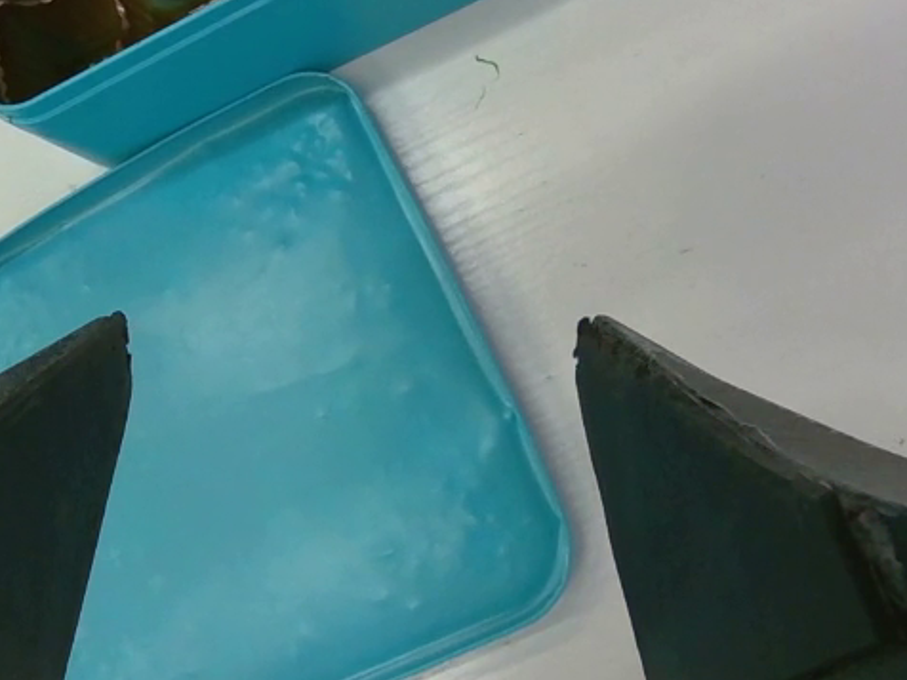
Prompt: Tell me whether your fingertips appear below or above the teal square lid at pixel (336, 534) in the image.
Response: Above.

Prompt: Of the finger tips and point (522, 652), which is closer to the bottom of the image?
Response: Point (522, 652).

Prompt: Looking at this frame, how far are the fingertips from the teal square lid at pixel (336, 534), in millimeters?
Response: 126 mm.

